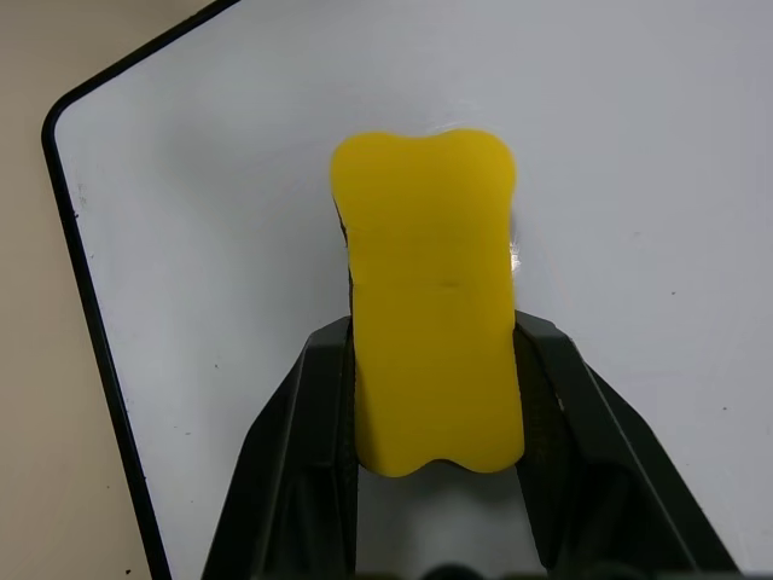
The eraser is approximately 2.9 centimetres in width.
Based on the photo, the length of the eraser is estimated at 5.9 centimetres.
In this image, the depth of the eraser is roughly 8.5 centimetres.
